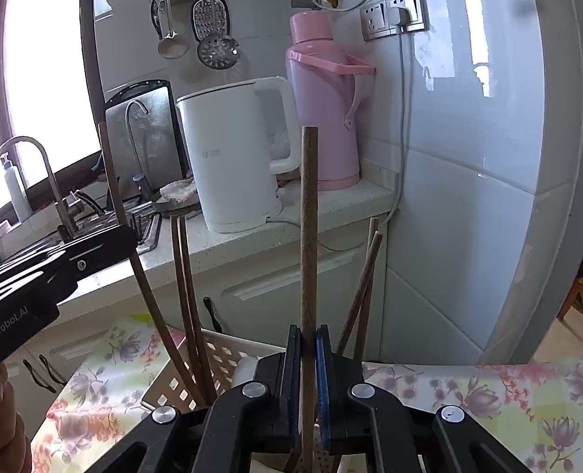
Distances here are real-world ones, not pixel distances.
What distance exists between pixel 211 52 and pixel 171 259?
0.518m

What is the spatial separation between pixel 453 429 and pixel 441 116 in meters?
0.451

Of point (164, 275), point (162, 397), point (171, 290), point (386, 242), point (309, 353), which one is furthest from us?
point (386, 242)

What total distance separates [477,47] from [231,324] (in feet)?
2.161

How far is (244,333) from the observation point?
596 mm

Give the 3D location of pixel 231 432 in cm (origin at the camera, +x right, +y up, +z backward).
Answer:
(-1.6, -4.8, -5.7)

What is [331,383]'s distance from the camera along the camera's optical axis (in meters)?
0.080

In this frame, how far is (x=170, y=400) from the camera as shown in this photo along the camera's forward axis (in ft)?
0.616

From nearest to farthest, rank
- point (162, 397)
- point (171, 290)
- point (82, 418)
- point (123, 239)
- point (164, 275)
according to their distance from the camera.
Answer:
point (123, 239) → point (162, 397) → point (82, 418) → point (164, 275) → point (171, 290)

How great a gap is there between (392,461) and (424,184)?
49.8 centimetres

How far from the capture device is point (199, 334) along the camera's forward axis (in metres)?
0.211

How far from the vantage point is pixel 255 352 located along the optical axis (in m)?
0.206

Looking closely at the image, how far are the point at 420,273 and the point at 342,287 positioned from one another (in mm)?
182

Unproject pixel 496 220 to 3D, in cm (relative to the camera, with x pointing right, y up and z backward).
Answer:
(29.3, 3.0, -33.6)

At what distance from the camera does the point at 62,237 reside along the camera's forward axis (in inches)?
26.66

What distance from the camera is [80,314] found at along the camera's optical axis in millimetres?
411

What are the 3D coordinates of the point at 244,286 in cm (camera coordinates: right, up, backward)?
(-9.4, -9.9, -55.8)

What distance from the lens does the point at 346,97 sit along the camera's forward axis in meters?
0.514

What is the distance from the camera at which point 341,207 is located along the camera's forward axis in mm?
523

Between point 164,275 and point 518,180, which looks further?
point 164,275

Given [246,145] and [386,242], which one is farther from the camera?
[386,242]

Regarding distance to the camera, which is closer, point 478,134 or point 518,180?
point 518,180

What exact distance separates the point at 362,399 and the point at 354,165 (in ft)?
1.898
